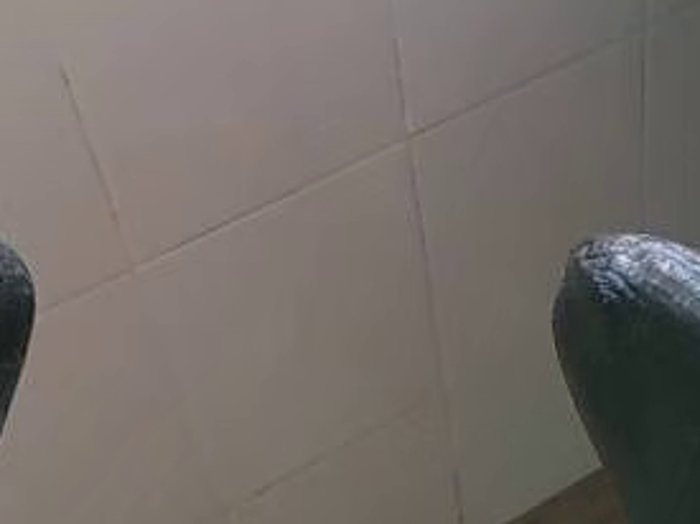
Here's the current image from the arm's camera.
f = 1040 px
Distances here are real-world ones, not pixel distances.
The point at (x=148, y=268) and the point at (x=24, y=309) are 53.6cm apart.
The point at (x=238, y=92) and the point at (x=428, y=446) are 40.1cm apart.
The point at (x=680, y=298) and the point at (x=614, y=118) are 70.8cm apart.
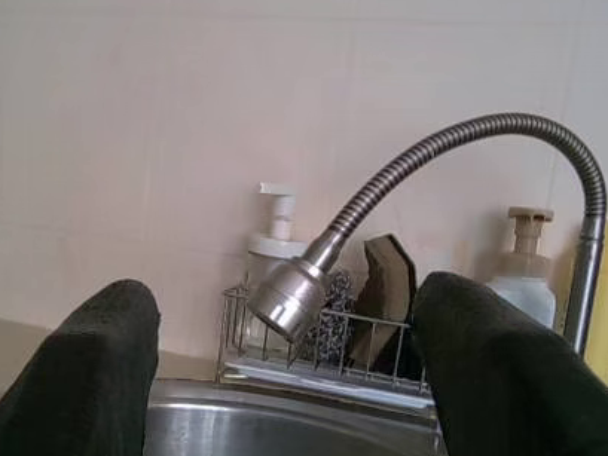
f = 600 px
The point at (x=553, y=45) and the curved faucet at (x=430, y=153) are 24.7cm apart.
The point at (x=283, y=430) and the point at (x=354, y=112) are 30.0cm apart.
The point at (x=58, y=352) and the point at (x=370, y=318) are 45.3cm apart.
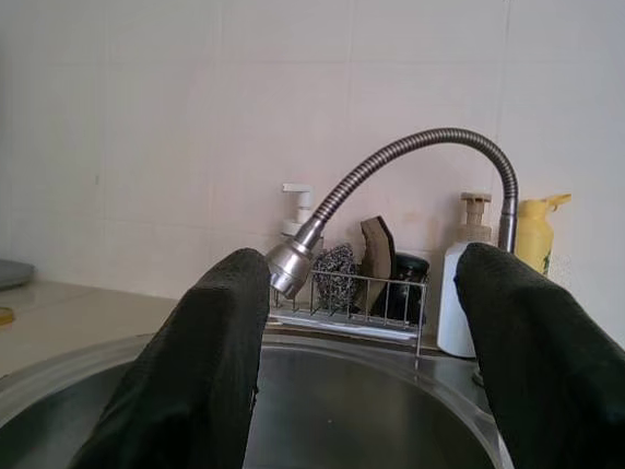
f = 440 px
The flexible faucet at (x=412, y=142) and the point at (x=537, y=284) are 33.3cm apart.
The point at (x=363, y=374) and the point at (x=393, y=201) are 22.0cm apart.
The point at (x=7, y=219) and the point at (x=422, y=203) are 71.2cm apart.
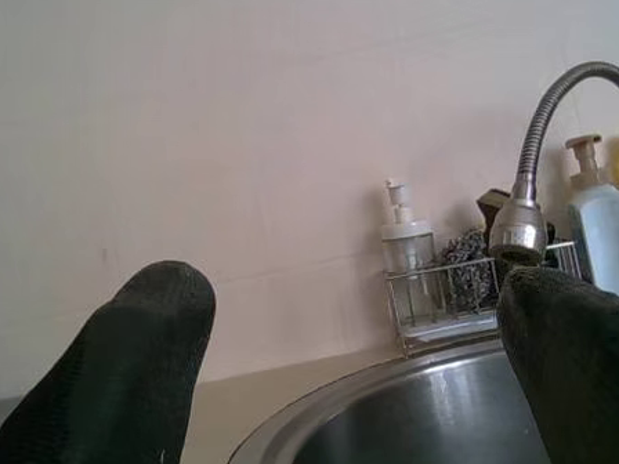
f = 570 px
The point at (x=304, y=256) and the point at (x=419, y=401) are 21.2cm apart.
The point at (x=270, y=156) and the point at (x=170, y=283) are 57.4cm apart.
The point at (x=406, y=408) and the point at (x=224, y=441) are 17.0cm apart.
